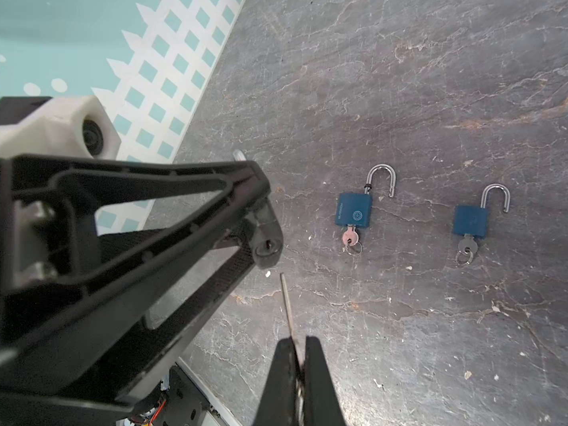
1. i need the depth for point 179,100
0.640 m.
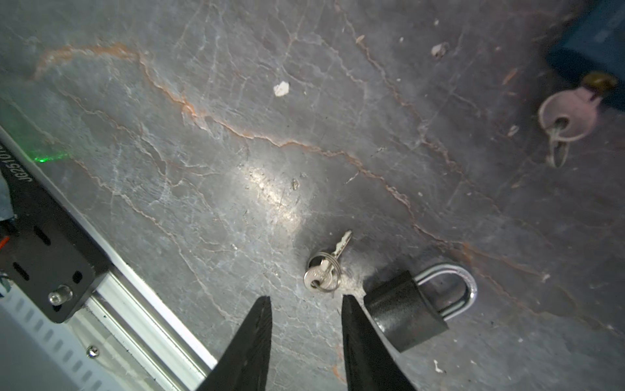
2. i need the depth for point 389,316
0.110 m.
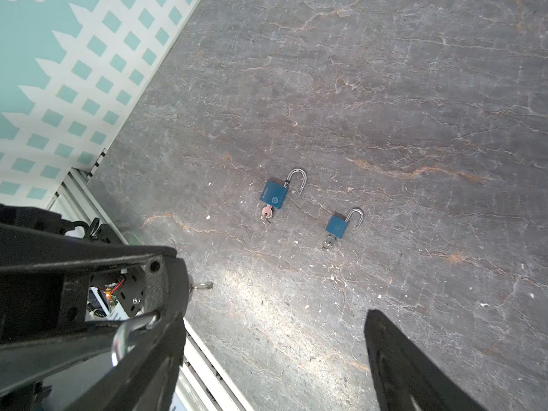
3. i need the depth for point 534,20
0.299 m.
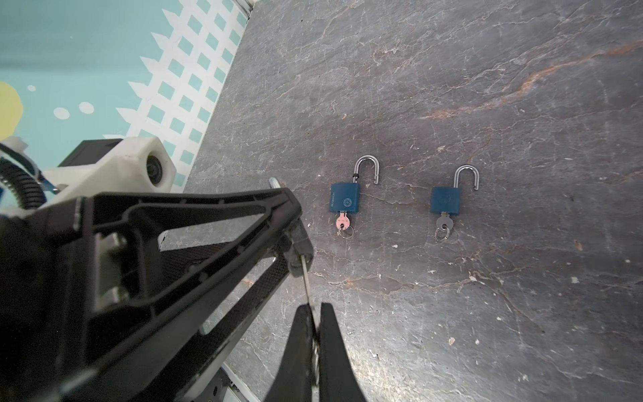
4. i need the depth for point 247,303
0.109 m.
